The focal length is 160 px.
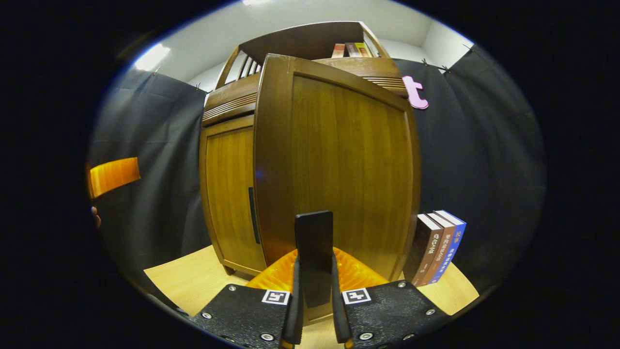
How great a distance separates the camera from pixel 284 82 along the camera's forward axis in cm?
13.7

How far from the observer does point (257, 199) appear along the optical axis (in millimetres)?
129

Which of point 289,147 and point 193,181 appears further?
point 193,181

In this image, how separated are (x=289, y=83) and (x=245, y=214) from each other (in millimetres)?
348

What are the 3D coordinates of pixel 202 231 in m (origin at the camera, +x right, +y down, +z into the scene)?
(-0.839, 0.464, 0.908)

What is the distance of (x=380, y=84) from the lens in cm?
24.9

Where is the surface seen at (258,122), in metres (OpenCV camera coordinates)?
(-0.047, -0.056, 0.125)

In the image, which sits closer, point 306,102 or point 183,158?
point 306,102

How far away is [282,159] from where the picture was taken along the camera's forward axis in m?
0.143

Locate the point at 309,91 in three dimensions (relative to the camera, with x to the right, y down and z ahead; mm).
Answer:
(-2, -115, 156)

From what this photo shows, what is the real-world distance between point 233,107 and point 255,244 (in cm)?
42.4

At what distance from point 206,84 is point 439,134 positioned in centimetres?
209.5

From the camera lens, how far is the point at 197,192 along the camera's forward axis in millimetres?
925

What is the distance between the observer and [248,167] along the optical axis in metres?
0.348

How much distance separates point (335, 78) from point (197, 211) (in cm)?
123.0

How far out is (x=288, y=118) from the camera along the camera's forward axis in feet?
0.473

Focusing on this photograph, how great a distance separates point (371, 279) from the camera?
0.078 metres

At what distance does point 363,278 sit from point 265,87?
204 mm

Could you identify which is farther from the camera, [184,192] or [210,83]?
[210,83]

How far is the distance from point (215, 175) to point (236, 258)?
0.300 meters

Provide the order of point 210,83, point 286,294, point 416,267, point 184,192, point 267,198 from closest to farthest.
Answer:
1. point 286,294
2. point 267,198
3. point 416,267
4. point 184,192
5. point 210,83

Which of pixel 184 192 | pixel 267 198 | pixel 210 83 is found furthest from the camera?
pixel 210 83

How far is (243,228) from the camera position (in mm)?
367
